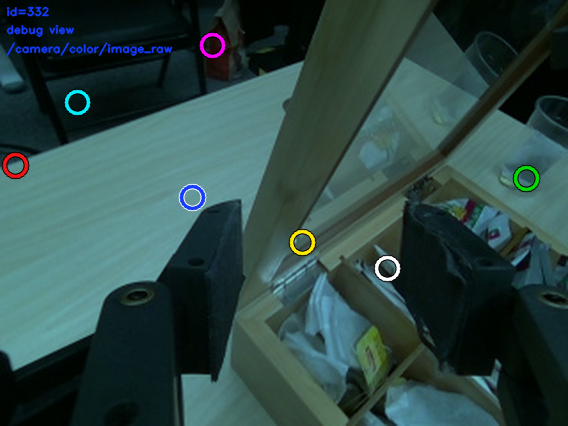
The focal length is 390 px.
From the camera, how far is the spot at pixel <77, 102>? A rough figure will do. The depth is 1.40 meters.
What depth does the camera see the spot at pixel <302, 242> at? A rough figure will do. Close to 0.23 meters.
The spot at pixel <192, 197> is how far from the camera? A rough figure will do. I'd estimate 0.37 meters.
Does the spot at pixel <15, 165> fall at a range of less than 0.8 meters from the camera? Yes
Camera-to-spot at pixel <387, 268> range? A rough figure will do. 0.28 meters from the camera.
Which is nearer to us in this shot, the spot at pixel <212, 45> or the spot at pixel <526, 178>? The spot at pixel <526, 178> is the nearer one.
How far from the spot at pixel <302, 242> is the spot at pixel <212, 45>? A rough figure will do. roughly 1.48 meters
